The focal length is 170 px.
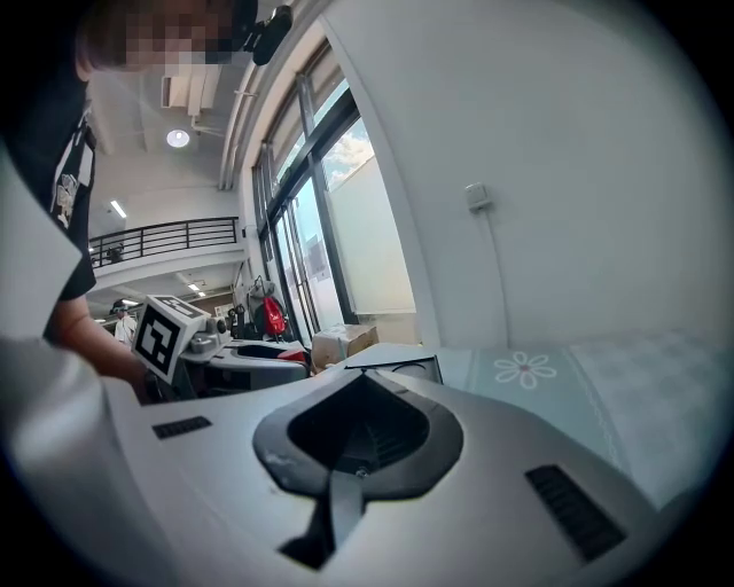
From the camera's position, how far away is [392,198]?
0.750 m

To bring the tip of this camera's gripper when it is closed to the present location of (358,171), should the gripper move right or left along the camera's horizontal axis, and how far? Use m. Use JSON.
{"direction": "left", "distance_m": 0.065}

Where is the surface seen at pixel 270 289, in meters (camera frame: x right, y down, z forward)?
(-1.611, -0.009, 2.661)

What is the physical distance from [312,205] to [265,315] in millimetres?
1774

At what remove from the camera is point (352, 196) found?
1393mm

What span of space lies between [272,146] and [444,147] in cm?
397.9

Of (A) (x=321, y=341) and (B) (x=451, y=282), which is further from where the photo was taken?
(A) (x=321, y=341)

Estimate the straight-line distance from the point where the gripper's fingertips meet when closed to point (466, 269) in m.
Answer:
0.648

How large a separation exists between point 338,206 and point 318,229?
39.9 cm

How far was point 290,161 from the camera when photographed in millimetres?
2109

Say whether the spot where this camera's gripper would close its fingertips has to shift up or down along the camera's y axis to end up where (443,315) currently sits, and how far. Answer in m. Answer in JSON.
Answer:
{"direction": "down", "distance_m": 0.060}

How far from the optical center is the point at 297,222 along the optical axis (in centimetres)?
213.7

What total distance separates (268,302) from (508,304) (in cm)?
288.0

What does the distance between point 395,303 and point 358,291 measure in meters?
0.405

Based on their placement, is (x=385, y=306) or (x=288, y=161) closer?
(x=385, y=306)

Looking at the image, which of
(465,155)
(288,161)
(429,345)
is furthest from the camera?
(288,161)

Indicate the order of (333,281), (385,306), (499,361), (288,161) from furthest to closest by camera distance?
(288,161)
(333,281)
(385,306)
(499,361)

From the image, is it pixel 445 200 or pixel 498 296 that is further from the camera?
pixel 445 200

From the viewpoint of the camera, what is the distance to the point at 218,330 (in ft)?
0.560

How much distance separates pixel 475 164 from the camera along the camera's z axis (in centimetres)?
48.6

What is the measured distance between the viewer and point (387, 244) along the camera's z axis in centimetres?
126.1

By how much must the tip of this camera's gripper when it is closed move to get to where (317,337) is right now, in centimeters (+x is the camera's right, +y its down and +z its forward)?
(-38.3, 32.0, 119.3)

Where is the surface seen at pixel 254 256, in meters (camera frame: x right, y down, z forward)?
(-2.435, -0.731, 3.316)

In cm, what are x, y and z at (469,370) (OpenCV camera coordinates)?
(27.2, 21.5, 39.5)

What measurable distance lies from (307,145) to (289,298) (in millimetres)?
2225

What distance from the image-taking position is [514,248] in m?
0.473

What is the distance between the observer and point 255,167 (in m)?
3.336
